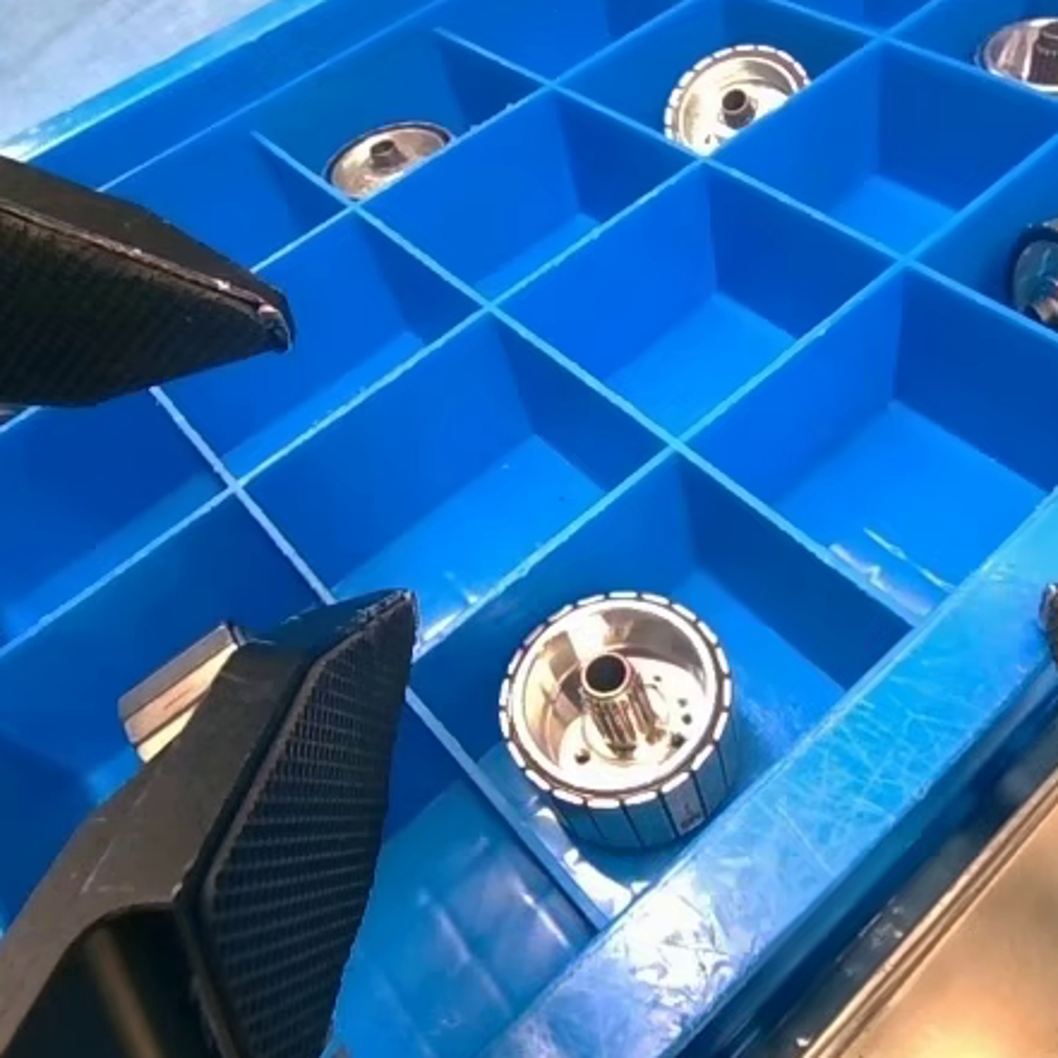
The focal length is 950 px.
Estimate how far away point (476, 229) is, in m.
0.23
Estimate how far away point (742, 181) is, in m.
0.19
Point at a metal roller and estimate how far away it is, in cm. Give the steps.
Pixel: (620, 689)
Endpoints: (609, 596), (624, 850)
Size in the image = sqrt((624 - 609)^2 + (850 - 596)^2) = 254 px
Real size ≈ 4.0 cm
Depth = focal length * real size / size in the image = 950 * 4.0 / 254 = 15.0 cm
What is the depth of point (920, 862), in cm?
13.6
